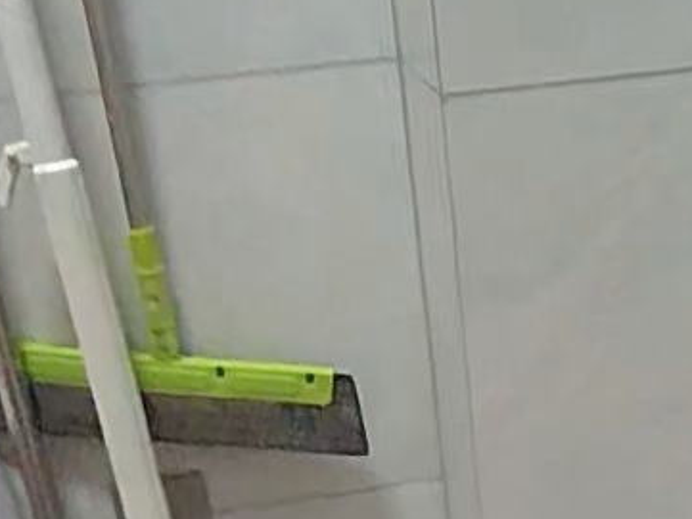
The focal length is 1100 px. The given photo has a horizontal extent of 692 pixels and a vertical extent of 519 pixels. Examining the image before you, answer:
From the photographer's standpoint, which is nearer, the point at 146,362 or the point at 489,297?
the point at 489,297

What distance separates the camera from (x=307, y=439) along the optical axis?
3.027 feet

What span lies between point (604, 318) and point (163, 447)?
39.8 centimetres

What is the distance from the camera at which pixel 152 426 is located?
93.1cm

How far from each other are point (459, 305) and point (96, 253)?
0.911 ft

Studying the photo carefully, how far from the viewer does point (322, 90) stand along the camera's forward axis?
0.831 meters

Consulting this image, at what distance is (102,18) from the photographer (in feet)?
2.630

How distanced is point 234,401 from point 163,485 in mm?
107

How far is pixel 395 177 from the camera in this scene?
2.653 ft

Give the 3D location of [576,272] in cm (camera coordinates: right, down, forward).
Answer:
(16.1, 0.9, 76.1)

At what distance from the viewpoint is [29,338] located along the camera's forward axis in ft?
2.937

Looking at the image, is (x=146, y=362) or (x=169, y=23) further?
(x=169, y=23)

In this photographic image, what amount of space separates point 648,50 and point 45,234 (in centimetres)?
46.0

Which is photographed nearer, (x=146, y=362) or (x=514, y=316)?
(x=514, y=316)

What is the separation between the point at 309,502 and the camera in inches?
37.80

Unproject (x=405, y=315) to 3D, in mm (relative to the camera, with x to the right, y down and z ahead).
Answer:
(47, 44, 874)

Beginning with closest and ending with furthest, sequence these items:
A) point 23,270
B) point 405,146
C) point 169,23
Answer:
point 405,146
point 23,270
point 169,23

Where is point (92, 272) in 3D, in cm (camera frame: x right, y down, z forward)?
(-19.1, 1.2, 86.5)

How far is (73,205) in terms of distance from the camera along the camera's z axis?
2.766ft

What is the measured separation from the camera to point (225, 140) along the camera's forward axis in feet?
2.902

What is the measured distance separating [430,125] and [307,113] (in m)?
0.128

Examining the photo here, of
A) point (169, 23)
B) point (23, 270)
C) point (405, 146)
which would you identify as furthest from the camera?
point (169, 23)

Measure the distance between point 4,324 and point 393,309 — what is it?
305mm
